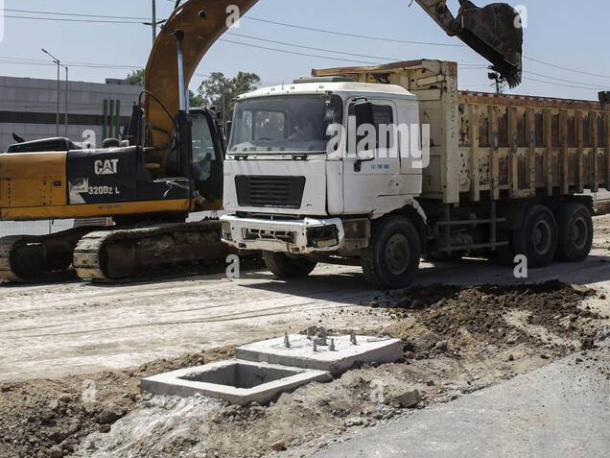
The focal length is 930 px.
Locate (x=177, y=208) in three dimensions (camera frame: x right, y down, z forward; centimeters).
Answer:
(-215, -35, 1605)

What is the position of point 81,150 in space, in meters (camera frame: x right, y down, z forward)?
(-3.59, -1.28, 15.29)

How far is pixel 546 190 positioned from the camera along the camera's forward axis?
17120 millimetres

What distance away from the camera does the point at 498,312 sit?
443 inches

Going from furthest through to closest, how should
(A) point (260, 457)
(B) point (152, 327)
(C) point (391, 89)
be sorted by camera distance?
(C) point (391, 89)
(B) point (152, 327)
(A) point (260, 457)

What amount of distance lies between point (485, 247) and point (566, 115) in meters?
3.54

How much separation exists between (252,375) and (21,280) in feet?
26.2

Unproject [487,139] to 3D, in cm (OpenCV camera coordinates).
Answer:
(311, -152, 1557)

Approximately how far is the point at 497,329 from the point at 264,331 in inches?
104

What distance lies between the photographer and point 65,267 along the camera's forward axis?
52.7 feet

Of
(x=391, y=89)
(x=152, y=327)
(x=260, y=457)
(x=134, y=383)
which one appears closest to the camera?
(x=260, y=457)

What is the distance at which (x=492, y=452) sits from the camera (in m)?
6.37

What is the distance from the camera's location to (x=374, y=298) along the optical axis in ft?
43.3

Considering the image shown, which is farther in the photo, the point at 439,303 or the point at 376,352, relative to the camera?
the point at 439,303

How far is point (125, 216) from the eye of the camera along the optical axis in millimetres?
15861

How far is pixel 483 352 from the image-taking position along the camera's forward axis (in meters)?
9.44

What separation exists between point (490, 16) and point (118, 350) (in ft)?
34.6

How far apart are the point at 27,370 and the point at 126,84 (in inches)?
2578

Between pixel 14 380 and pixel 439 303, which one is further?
pixel 439 303

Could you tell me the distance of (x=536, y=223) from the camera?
16.9 m

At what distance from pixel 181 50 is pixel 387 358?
28.4 ft

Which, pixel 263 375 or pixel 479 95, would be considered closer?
pixel 263 375

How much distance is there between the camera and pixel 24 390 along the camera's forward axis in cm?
805
